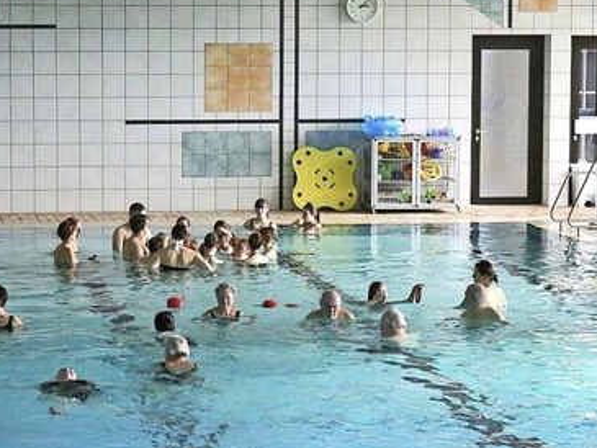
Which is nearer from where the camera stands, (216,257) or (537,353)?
(537,353)

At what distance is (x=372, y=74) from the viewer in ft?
75.7

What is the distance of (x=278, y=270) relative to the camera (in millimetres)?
17685

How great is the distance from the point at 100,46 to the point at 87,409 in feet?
39.0

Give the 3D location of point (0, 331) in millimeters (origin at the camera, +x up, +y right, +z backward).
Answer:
(-871, -2421, -14019)

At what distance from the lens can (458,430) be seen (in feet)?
34.7

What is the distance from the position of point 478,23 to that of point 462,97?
1.00 m

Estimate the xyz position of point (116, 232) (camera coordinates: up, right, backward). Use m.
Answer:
(-0.10, -1.99, -18.96)

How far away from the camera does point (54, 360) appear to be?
42.1 feet

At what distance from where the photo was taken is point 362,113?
23130 millimetres

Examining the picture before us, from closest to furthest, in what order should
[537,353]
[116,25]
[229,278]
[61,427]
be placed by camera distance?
[61,427]
[537,353]
[229,278]
[116,25]

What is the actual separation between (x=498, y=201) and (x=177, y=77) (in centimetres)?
480

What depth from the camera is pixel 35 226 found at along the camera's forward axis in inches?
833

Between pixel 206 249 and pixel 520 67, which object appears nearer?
pixel 206 249

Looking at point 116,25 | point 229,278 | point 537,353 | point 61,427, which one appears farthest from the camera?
point 116,25

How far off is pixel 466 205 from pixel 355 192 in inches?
64.6

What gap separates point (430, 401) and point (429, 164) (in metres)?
11.9

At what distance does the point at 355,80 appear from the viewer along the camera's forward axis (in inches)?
908

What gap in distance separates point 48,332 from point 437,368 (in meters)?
3.39

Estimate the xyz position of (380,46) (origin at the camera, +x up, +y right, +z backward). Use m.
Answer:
(2.36, 1.09, -23.03)

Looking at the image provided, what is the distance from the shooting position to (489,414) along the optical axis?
1102cm

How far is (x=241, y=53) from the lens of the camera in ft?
74.7
